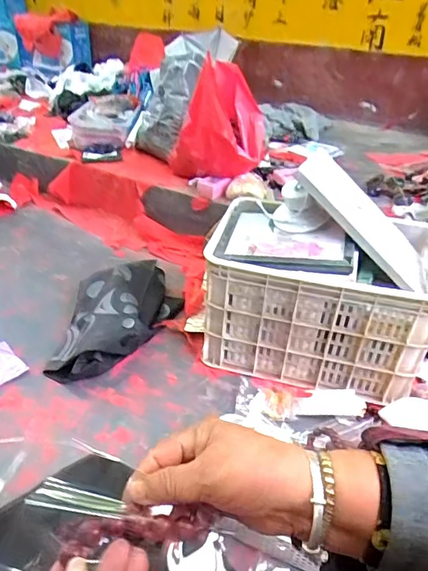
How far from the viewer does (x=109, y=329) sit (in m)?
1.071

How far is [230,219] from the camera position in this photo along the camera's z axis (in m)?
1.198

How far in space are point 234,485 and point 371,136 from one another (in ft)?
7.542

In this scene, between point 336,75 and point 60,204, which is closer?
point 60,204

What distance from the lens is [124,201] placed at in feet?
5.868

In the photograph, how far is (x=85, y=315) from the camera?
1.235 meters

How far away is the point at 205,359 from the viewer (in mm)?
1156

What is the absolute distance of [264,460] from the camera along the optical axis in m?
0.281

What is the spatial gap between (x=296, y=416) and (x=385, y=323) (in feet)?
0.904

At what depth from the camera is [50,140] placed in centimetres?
213.3

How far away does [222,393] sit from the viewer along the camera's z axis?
1083 millimetres

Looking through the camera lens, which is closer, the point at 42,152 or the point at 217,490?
the point at 217,490

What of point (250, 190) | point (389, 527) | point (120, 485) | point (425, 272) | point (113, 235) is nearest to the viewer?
point (389, 527)

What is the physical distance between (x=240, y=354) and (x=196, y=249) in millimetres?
622

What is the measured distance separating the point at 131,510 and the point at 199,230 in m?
1.393

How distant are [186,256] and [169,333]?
0.448 metres

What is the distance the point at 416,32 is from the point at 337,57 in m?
0.359

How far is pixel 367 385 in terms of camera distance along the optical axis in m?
1.066

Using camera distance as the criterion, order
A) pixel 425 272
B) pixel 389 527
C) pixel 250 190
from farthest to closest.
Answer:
pixel 250 190, pixel 425 272, pixel 389 527

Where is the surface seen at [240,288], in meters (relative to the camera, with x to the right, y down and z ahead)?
(0.056, 0.008, 1.008)

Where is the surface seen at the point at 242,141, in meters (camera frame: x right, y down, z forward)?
(0.093, -0.481, 1.620)

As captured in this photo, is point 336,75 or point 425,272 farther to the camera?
point 336,75

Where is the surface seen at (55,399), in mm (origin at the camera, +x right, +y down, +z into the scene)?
(-356, 255, 1017)
